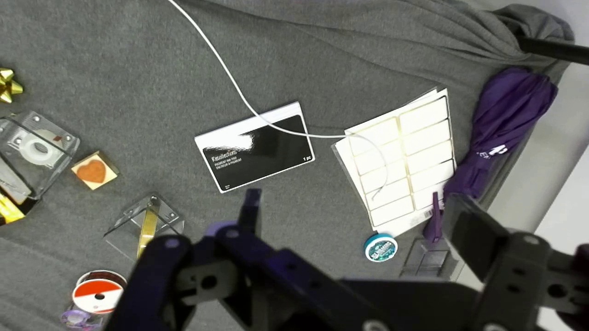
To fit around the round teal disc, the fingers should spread 84 mm.
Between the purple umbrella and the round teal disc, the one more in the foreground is the purple umbrella.
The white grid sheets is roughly 226 mm across.
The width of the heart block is 54 mm.
